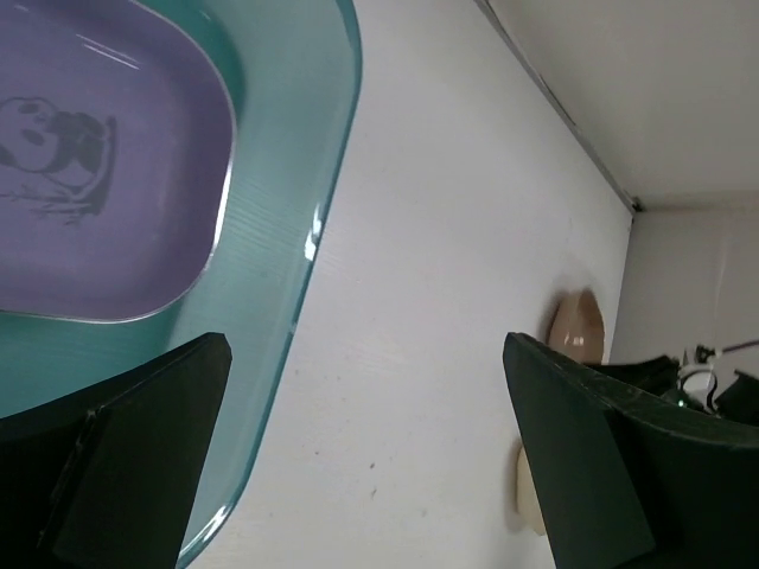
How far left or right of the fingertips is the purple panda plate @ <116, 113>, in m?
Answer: 0.133 to the left
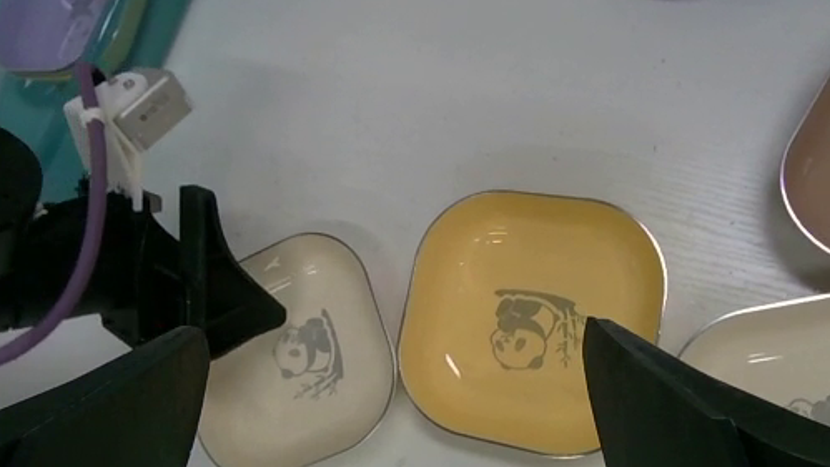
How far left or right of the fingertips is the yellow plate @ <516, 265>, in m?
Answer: 0.067 to the right
